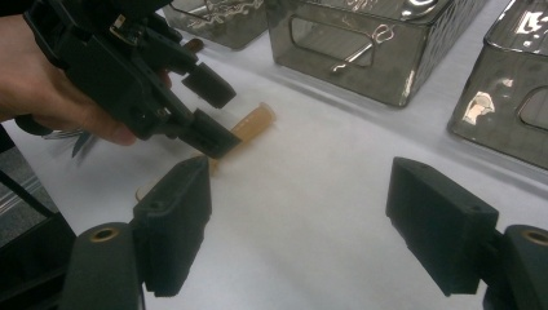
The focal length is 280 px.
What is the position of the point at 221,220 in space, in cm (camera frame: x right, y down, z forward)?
(-3.7, 4.7, 20.1)

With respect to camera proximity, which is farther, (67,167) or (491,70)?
(67,167)

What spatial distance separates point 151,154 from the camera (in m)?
0.25

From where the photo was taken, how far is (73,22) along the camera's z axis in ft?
0.45

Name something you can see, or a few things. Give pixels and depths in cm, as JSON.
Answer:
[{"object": "utensil", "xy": [255, 119], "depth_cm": 24.6}]

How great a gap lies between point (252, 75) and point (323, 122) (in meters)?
0.10

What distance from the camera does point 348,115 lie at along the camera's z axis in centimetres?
24.9

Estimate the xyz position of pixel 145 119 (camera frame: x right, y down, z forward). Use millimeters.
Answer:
(-72, -20, 157)

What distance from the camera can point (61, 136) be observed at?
0.28 m

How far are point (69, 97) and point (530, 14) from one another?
0.43 m

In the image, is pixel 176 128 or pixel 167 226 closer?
pixel 167 226

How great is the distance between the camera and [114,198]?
0.23 metres

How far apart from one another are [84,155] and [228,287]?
0.19 meters

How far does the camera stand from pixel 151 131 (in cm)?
16.1

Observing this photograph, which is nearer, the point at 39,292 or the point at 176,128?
the point at 176,128

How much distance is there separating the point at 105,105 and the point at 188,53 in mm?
87

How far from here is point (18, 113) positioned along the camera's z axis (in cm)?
17.3

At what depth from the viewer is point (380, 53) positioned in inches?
8.50
